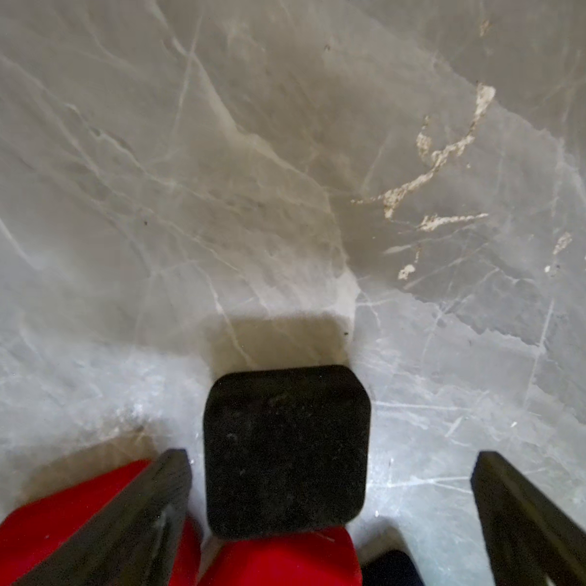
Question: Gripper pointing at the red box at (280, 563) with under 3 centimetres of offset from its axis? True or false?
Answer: false

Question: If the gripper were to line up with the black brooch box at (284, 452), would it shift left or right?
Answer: left

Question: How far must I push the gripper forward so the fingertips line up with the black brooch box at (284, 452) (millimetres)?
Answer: roughly 15 millimetres

